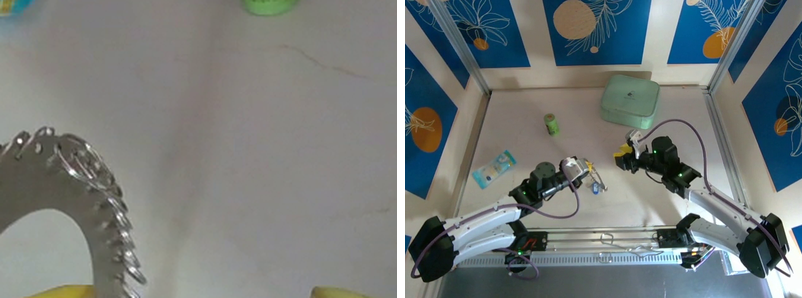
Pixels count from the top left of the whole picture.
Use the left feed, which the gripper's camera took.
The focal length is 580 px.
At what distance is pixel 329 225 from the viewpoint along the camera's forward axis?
338 mm

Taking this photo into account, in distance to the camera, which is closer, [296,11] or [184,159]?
[184,159]

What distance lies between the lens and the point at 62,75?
18.49 inches

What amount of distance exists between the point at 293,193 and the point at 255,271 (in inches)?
2.19

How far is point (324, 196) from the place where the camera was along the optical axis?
13.80 inches

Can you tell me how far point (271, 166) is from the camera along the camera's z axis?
371 millimetres

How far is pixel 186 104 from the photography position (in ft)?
1.380

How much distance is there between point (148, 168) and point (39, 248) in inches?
3.40

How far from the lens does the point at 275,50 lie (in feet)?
1.437

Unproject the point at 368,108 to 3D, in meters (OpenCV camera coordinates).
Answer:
(0.115, -0.027, 0.386)

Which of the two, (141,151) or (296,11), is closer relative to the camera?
(141,151)

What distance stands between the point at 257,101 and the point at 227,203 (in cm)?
8.6

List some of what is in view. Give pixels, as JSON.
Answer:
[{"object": "keyring", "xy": [3, 196]}]

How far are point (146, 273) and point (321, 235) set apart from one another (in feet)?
0.342

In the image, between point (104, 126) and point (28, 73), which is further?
point (28, 73)

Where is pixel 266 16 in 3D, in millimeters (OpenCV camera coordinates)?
(56, -109, 465)

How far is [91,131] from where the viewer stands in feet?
1.390

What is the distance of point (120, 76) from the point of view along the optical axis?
45.4cm
